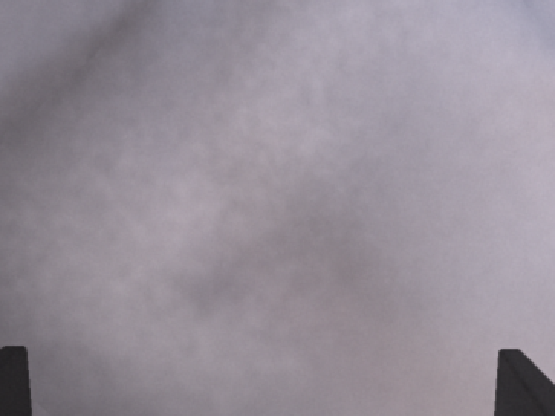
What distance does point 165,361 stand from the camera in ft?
0.493

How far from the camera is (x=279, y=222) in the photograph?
140mm

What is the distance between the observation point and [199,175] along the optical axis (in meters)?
0.139

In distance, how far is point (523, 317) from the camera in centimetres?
14.0

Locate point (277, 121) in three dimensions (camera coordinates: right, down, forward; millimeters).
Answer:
(0, -22, 134)

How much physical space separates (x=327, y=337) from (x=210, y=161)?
0.188ft

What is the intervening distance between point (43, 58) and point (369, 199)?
0.081m

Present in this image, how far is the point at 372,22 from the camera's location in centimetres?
12.7

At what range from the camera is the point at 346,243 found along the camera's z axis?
0.458ft

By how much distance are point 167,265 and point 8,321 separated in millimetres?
46

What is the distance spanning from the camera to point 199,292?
0.145m

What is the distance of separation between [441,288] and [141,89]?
94 mm

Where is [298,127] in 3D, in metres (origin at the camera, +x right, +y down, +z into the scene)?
(0.006, -0.021, 0.134)

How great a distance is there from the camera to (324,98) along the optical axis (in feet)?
0.433

